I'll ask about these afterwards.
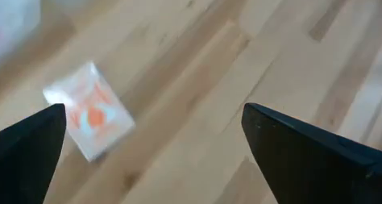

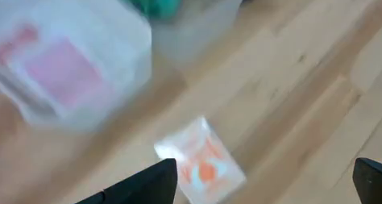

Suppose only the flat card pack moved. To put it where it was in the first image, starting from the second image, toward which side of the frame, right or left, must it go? Left.
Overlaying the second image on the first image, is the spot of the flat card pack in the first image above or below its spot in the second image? Above.
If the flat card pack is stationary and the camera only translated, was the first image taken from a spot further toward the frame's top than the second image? No.
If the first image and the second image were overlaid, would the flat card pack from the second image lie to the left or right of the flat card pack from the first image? Right.
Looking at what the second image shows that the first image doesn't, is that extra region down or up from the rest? Up.
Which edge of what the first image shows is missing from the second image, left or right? Right.
